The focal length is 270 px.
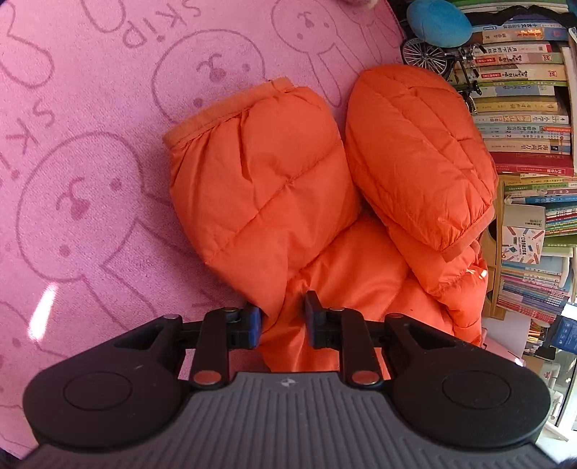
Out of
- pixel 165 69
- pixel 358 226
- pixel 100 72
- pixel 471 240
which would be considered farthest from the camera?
pixel 358 226

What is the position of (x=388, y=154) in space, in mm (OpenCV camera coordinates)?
(64, -50, 157)

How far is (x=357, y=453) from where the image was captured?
3.7cm

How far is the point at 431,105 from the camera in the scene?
0.164 m

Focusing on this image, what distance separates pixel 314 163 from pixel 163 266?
3.70 inches

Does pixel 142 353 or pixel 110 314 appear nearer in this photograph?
pixel 142 353

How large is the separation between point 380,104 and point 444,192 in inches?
3.11

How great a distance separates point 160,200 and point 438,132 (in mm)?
176

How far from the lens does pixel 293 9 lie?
0.150m

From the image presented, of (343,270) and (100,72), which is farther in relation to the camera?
(343,270)

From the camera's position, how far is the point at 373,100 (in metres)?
0.174

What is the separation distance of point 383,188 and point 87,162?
16.4 cm

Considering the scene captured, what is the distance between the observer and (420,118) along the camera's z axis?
0.525 feet

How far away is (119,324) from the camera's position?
11.0cm

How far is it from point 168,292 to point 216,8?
166mm

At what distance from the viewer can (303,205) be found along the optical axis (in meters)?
0.135

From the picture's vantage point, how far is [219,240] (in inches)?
4.36

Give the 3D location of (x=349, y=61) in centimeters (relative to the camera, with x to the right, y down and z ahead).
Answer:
(5.4, -14.9, 19.4)

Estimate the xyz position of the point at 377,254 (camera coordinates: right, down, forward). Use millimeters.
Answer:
(58, 13, 166)

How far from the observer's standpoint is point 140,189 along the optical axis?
0.111m

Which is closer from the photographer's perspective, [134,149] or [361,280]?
[134,149]

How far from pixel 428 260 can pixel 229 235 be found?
0.410 ft

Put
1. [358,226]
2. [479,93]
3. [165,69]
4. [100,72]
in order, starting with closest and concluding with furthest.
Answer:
[100,72] < [165,69] < [358,226] < [479,93]
